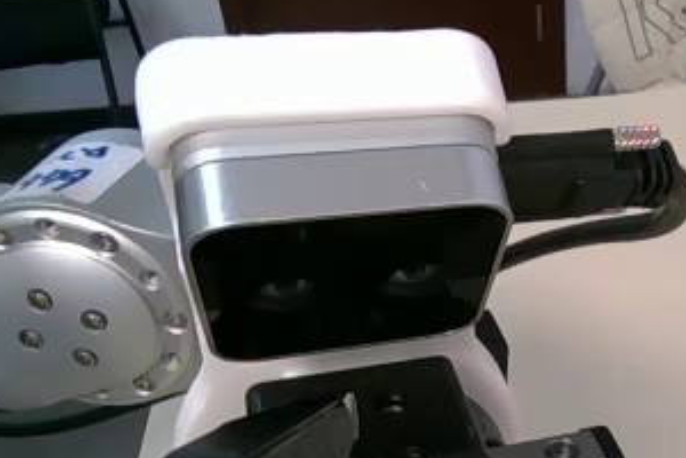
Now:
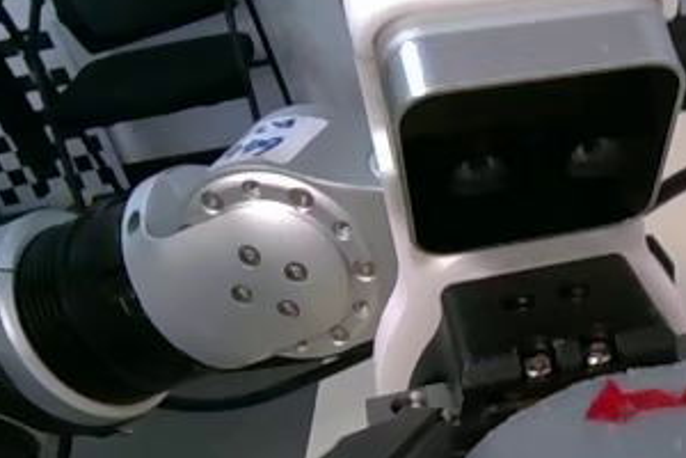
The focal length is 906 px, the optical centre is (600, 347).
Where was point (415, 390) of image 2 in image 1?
out of view
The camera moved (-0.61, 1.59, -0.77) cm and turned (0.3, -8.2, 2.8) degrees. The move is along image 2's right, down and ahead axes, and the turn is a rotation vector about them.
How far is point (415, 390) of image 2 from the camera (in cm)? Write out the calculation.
Match in image 1: out of view, so can't triangulate
Depth ≈ 16.8 cm
